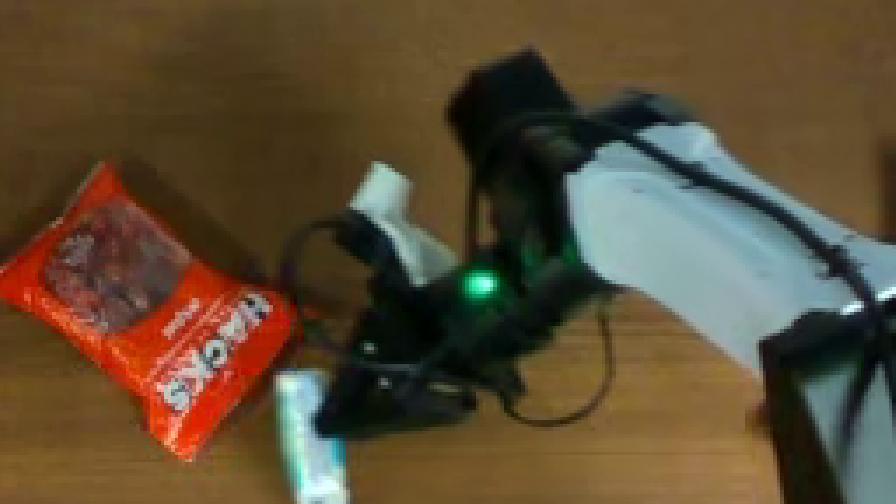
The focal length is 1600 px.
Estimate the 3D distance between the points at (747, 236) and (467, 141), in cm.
25.1
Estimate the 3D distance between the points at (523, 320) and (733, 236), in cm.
20.5
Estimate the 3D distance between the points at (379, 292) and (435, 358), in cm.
4.4
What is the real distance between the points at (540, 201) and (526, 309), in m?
0.091
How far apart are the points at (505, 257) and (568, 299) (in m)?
0.041
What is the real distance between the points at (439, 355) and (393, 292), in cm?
3.9
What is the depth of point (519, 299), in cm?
79.2
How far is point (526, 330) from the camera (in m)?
0.792
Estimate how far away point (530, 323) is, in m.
0.789
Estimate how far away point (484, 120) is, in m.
0.809
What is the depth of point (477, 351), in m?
0.801
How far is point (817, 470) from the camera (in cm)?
51.8
